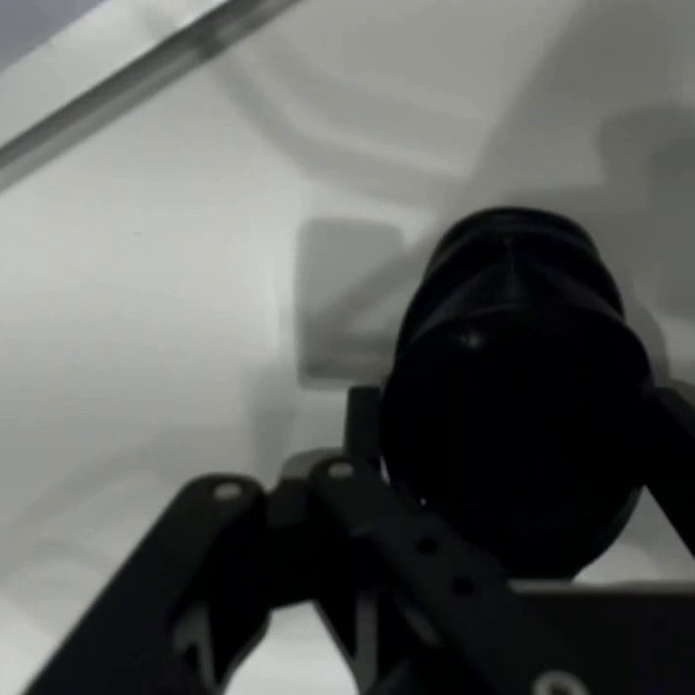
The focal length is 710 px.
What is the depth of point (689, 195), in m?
0.155
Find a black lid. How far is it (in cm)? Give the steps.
Position in the image: (519, 356)
Endpoints: (390, 373), (641, 409)
Span in the image = √((641 - 390)² + (409 - 373)²) = 254 px
Physical span ≈ 5.0 cm
Distance = focal length · physical span / span in the image = 710 · 5.0 / 254 = 14.0 cm
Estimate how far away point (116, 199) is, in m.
0.165
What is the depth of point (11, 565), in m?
0.205
